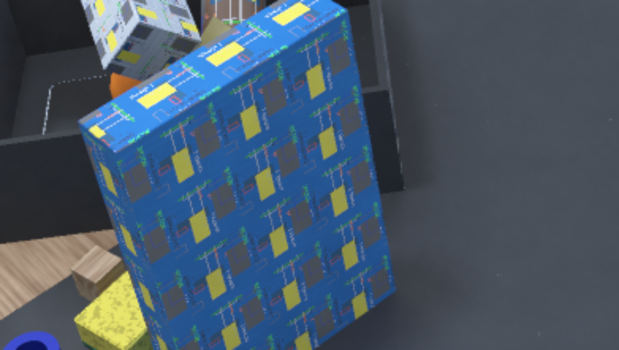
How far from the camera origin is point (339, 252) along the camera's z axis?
119.1 centimetres

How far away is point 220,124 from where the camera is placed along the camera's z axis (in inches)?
40.88

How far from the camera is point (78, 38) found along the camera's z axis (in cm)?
158.6

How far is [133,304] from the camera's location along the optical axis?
4.102 ft

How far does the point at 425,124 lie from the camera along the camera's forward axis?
4.652ft

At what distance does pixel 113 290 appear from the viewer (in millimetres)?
1267

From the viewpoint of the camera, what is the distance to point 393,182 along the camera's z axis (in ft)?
4.42

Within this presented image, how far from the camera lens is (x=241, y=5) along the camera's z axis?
143.9cm

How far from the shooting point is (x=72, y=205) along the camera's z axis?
1352 millimetres
